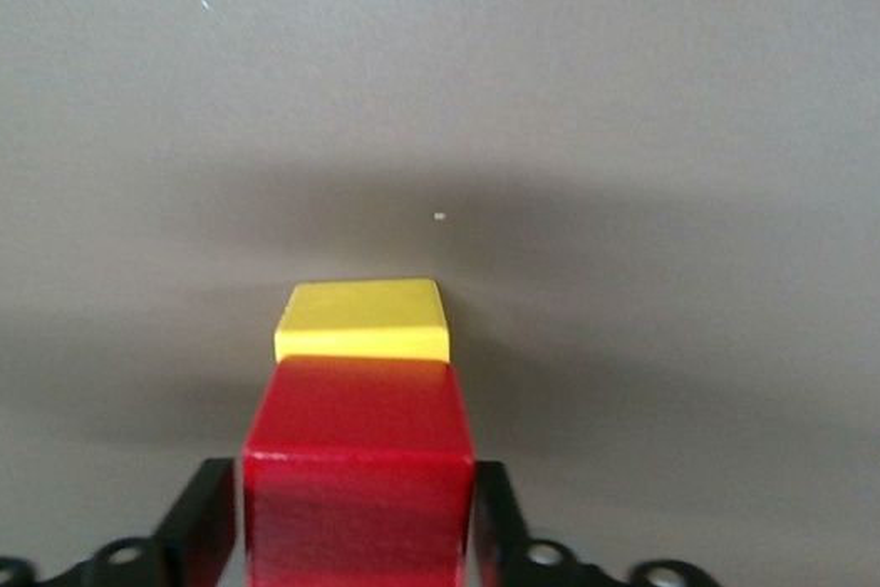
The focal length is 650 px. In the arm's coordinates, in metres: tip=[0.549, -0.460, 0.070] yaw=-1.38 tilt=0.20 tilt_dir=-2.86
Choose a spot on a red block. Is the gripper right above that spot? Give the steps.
Red block: at (357, 515)
Spot straight below the gripper: (353, 492)
Error right in the picture ≈ 0.003 m
Error up in the picture ≈ 0.015 m (measured in the arm's xy plane; from this camera angle, the point appears below the landing spot)
Picture right, in the arm's axes = (cos(yaw), sin(yaw)) = (cos(-1.38), sin(-1.38)) = (0.190, -0.982)
Picture up, in the arm's axes = (-sin(yaw), cos(yaw)) = (0.982, 0.190)
Move = error right · picture right + error up · picture up = 0.003 · (0.190, -0.982) + 0.015 · (0.982, 0.190) = (0.015, 0.000) m
Target = tip + move = (0.549, -0.460) + (0.015, 0.000) = (0.564, -0.460) m
Length of the move = √(0.015² + 0.000²) = 0.015 m
Lined up (within 0.02 m)? 0.015 < 0.02, so yes
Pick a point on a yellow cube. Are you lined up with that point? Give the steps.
Yellow cube: at (364, 321)
Spot straight below the gripper: (353, 492)
Error right in the picture ≈ 0.003 m
Error up in the picture ≈ 0.033 m
Picture right, in the arm's axes = (cos(yaw), sin(yaw)) = (cos(-1.38), sin(-1.38)) = (0.190, -0.982)
Picture up, in the arm's axes = (-sin(yaw), cos(yaw)) = (0.982, 0.190)
Move = error right · picture right + error up · picture up = 0.003 · (0.190, -0.982) + 0.033 · (0.982, 0.190) = (0.033, 0.003) m
Target = tip + move = (0.549, -0.460) + (0.033, 0.003) = (0.582, -0.457) m
Length of the move = √(0.033² + 0.003²) = 0.033 m
Lined up (within 0.02 m)? 0.033 ≥ 0.02, so no
